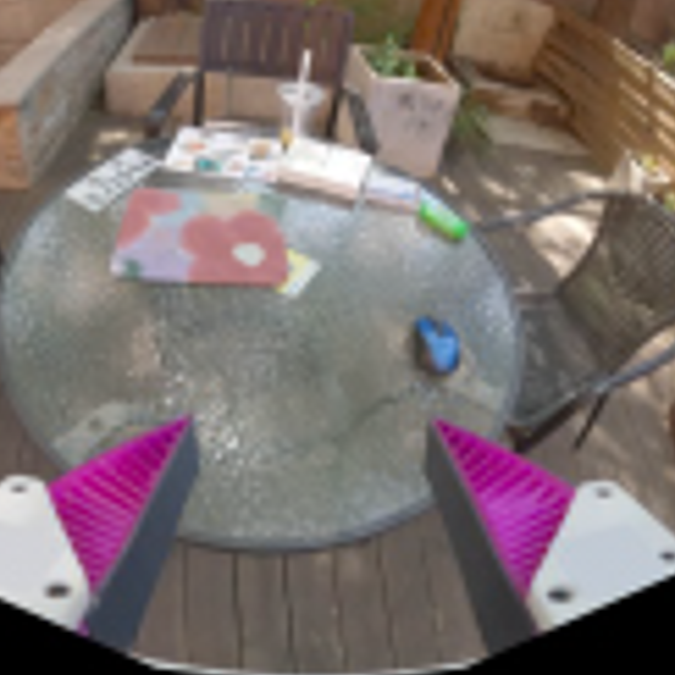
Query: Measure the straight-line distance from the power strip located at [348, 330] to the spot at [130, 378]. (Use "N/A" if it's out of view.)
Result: N/A
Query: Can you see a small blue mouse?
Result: Yes.
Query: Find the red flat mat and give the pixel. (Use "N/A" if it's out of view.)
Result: [218, 251]
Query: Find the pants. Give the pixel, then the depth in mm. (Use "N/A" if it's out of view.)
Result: N/A
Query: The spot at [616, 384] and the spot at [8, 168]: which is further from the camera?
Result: The spot at [8, 168].
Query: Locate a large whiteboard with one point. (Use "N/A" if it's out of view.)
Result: N/A
